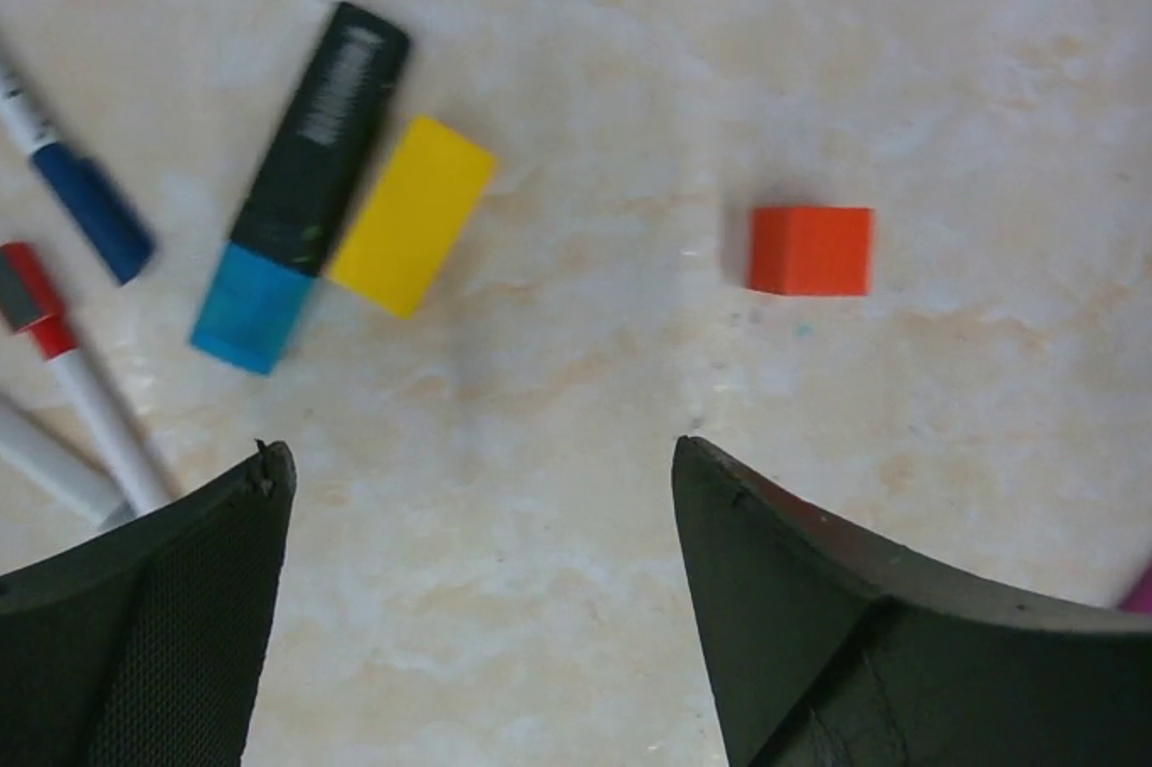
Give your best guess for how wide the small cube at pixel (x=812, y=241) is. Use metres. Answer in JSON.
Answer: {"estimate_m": 0.03}
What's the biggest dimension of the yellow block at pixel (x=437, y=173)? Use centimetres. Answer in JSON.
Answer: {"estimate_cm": 5}
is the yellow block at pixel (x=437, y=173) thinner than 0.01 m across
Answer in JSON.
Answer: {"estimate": false}
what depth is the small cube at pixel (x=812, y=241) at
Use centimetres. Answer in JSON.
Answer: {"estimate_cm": 20}
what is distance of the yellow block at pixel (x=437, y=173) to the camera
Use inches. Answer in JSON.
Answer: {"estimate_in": 8}
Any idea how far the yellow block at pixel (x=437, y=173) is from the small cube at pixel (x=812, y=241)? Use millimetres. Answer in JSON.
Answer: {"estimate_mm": 104}
